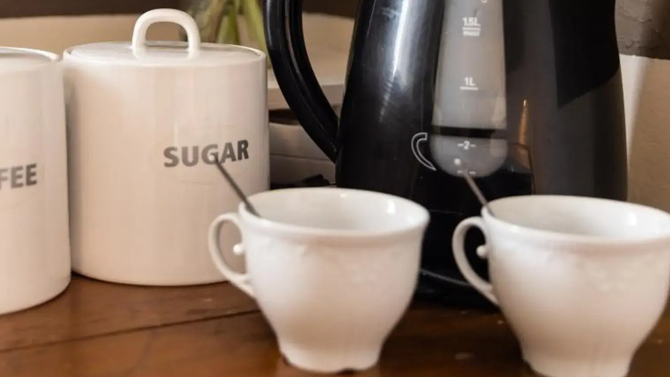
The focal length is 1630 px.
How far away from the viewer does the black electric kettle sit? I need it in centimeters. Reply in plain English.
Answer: The depth is 85.6cm.
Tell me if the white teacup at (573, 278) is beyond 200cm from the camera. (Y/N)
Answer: N
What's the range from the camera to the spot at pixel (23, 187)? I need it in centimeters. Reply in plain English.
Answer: Somewhere near 84.7cm.
